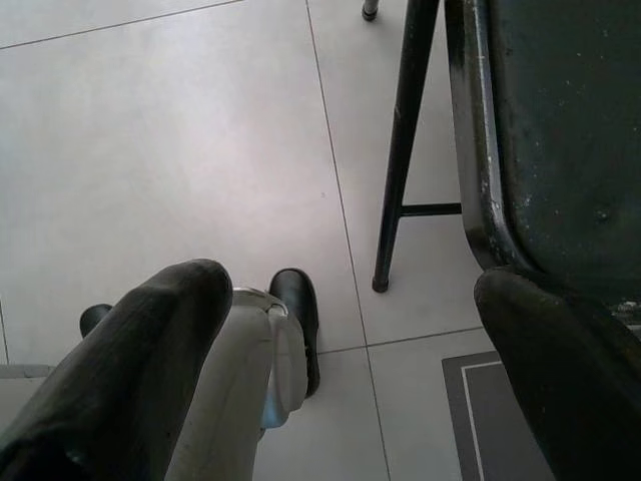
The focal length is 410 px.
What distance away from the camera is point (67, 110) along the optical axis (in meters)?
0.655

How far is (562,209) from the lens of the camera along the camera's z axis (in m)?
0.217

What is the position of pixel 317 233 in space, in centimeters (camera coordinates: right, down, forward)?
(-0.4, -0.3, 62.6)

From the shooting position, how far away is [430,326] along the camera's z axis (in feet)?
2.015

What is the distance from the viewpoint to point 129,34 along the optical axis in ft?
2.133

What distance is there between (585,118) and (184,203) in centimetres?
55.3

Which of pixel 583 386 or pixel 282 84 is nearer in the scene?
pixel 583 386

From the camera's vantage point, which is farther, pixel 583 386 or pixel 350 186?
pixel 350 186

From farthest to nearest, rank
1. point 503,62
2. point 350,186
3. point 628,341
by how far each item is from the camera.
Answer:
point 350,186
point 503,62
point 628,341

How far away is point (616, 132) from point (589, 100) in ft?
0.073

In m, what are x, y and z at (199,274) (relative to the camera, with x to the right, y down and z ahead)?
(-0.028, 0.009, 0.093)

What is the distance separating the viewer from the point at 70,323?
646 millimetres

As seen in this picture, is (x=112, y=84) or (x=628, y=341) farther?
(x=112, y=84)

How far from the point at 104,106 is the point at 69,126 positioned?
67mm

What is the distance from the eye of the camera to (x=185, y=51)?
0.644m

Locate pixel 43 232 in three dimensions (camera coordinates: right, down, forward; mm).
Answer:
(-449, -5, 653)

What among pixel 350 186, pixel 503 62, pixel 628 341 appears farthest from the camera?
pixel 350 186

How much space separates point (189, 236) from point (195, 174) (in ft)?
0.323

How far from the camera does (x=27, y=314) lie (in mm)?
652

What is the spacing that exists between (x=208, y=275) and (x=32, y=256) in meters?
0.709

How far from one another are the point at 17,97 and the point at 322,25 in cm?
51.0

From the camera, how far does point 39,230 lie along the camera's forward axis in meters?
0.653

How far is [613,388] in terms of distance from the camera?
2.37 inches
